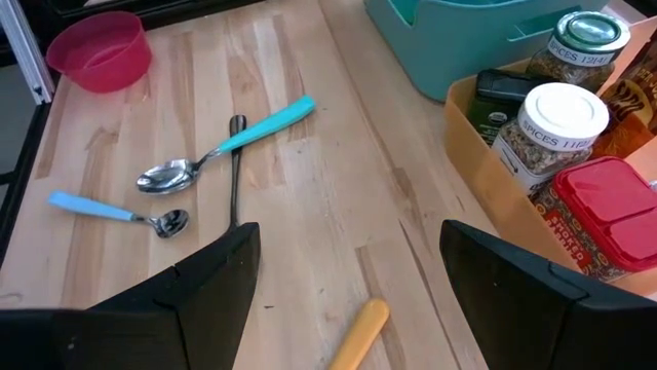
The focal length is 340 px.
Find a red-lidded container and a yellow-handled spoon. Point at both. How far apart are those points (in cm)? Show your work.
Red-lidded container: pixel (606, 195), depth ≈ 19.0 cm
Yellow-handled spoon: pixel (353, 334), depth ≈ 23.9 cm
Offset in the image plane ≈ 17.4 cm
Depth offset = 23.9 − 19.0 = 4.9 cm
Total distance = √(offset in the image plane² + depth offset²) = √(17.4² + 4.9²) = 18.1 cm
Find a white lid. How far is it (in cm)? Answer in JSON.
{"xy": [559, 108], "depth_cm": 19.5}
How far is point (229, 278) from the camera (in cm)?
8.0
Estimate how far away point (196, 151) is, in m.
0.356
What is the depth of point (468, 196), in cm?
29.1
